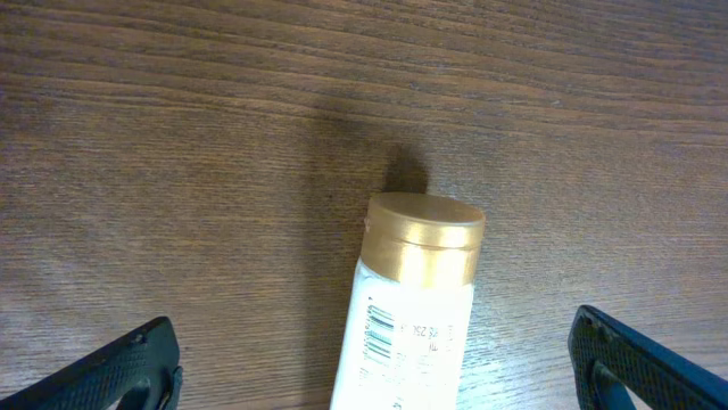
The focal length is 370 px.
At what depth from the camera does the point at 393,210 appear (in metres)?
0.139

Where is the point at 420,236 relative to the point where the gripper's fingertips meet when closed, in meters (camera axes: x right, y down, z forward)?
(0.021, -0.023, 0.038)

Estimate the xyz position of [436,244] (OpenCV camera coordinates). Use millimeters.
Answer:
(25, 14, 133)

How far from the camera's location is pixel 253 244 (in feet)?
0.543

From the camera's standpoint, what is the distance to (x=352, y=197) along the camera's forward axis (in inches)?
6.70

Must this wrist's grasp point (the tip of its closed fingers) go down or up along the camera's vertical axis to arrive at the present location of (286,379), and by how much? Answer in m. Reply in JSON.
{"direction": "down", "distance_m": 0.055}

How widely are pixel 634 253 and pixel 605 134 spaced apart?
3.13 inches

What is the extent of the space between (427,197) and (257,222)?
7.8 centimetres

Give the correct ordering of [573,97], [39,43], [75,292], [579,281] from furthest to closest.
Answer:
1. [579,281]
2. [573,97]
3. [75,292]
4. [39,43]

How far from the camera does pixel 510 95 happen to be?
174mm

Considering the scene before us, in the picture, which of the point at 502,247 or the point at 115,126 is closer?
the point at 115,126

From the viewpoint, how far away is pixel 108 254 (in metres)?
0.153

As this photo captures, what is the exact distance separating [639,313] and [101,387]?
283 mm

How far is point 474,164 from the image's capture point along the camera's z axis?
18.0 centimetres

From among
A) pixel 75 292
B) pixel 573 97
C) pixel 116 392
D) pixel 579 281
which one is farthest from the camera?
pixel 579 281

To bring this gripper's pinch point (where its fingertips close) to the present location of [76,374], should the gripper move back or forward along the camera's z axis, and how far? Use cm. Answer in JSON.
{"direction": "back", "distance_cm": 3.0}

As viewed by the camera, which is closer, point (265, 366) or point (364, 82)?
point (364, 82)

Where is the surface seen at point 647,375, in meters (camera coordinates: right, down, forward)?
(0.048, 0.029, 0.062)

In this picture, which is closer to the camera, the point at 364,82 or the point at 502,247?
the point at 364,82

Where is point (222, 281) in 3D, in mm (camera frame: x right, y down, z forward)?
(-65, 34, 167)

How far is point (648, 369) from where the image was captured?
0.203 ft

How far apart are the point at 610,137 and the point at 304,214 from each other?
0.164 m

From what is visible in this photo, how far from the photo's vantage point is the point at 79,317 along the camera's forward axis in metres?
0.157

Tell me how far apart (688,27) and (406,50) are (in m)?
0.152

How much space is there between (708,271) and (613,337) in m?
0.244

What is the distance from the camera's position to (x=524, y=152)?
0.185 m

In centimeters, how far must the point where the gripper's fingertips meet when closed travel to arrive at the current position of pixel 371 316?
5.1
